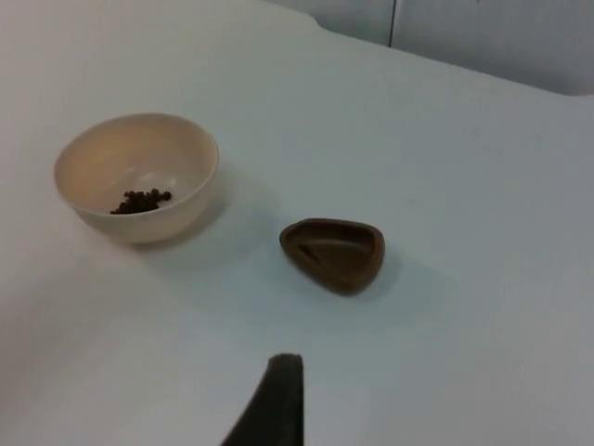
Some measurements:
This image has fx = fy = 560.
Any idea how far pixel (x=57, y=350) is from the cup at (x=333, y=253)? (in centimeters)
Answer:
About 24.3 cm
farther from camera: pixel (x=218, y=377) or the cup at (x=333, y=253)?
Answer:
The cup at (x=333, y=253)
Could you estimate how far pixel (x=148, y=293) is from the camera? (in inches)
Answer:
About 19.4 in
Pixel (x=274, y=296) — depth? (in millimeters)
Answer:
About 488 mm
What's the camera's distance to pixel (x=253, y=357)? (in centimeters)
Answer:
About 44.6 cm
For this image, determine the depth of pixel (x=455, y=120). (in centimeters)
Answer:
About 66.1 cm
